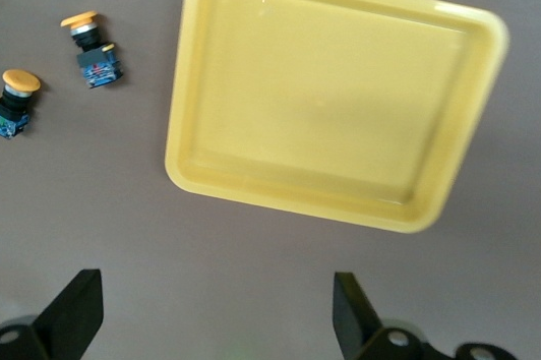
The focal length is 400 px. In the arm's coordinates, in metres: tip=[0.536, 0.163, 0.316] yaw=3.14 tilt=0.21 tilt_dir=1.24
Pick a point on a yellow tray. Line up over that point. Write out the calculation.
Yellow tray: at (328, 100)
Going straight down, the gripper lands at: (254, 105)
Gap right in the image ≈ 0.086 m
Gap up in the image ≈ 0.007 m
Image right, in the arm's axes = (cos(yaw), sin(yaw)) = (cos(3.14), sin(3.14)) = (-1.000, 0.002)
Image up, in the arm's axes = (-sin(yaw), cos(yaw)) = (-0.002, -1.000)
Move = gap right · image right + gap up · image up = 0.086 · (-1.000, 0.002) + 0.007 · (-0.002, -1.000) = (-0.086, -0.007) m
New position = tip + move = (0.536, 0.163) + (-0.086, -0.007) = (0.450, 0.156) m
Length of the move = √((-0.086)² + (-0.007)²) = 0.086 m
Lined up before the move (within 0.02 m)? 0.086 ≥ 0.02, so no
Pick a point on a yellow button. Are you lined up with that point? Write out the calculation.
Yellow button: at (18, 79)
Going straight down, the gripper lands at: (254, 105)
Gap right in the image ≈ -0.267 m
Gap up in the image ≈ 0.037 m
Image right, in the arm's axes = (cos(yaw), sin(yaw)) = (cos(3.14), sin(3.14)) = (-1.000, 0.002)
Image up, in the arm's axes = (-sin(yaw), cos(yaw)) = (-0.002, -1.000)
Move = gap right · image right + gap up · image up = -0.267 · (-1.000, 0.002) + 0.037 · (-0.002, -1.000) = (0.267, -0.038) m
New position = tip + move = (0.536, 0.163) + (0.267, -0.038) = (0.803, 0.125) m
Length of the move = √(0.267² + (-0.038)²) = 0.270 m
Lined up (within 0.02 m)? 0.270 ≥ 0.02, so no
